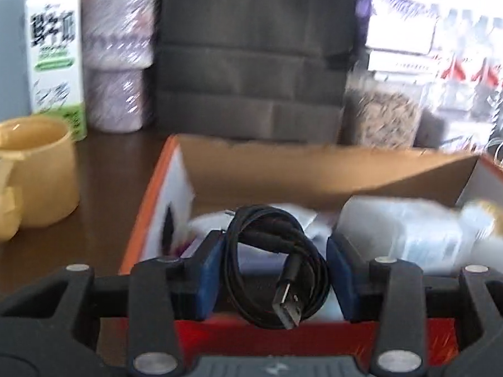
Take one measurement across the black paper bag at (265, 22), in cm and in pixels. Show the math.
True size ≈ 26.2 cm
Opposite edges: (159, 12), (357, 32)
Apparent size = √((357 − 159)² + (32 − 12)²) = 199 px
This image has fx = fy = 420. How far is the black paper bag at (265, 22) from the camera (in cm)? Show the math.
Depth = focal length × true size / apparent size = 420 × 26.2 / 199 = 55.3 cm
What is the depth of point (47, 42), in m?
0.450
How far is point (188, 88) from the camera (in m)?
0.550
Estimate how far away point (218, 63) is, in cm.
54.3
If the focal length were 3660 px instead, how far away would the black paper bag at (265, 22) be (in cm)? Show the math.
Depth = focal length × true size / apparent size = 3660 × 26.2 / 199 = 481.9 cm
